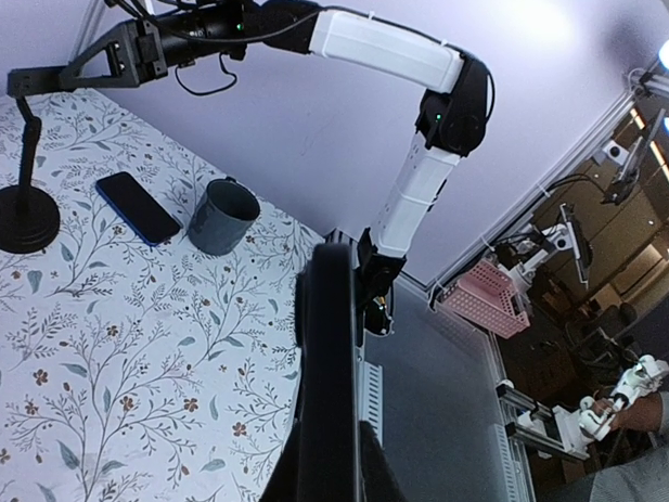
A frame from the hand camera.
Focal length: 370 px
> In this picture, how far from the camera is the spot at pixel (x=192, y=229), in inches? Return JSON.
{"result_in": 21.0}
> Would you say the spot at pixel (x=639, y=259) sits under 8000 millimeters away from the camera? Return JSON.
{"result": true}
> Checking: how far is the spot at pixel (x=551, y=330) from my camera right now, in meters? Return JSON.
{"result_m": 3.781}
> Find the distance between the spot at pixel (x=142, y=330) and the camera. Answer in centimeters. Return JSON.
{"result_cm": 39.2}
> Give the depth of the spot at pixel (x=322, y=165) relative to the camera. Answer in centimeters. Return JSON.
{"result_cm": 76.1}
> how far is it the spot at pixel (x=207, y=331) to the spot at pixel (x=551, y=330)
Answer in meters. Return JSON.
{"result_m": 4.374}
